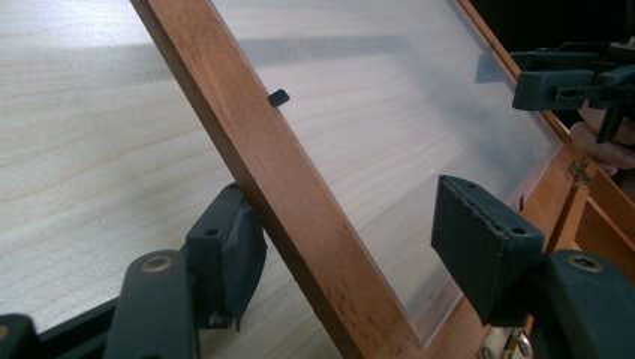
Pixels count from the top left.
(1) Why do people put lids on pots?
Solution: A lid traps heat and steam, so food cooks faster.
(2) how far past the spot at (140, 283) is the rail @ (277, 195), depth-wise
Tell me briefly.
Solution: 0.9 in.
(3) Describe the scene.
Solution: A wooden frame holding a clear panel sits over a pale wood-grain surface, with metal hardware near one corner. Black gripper jaws are on either side of the frame's near edge. Another dark gripper and part of a hand are visible at the upper right.
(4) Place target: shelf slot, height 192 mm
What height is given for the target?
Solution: 192 mm
(5) Determine the distance from the spot at (563, 106) to the rail @ (277, 195). Tell me briefly.
Solution: The distance is about 8.3 in.
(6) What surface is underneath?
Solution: It is a pale surface with a light wood grain.
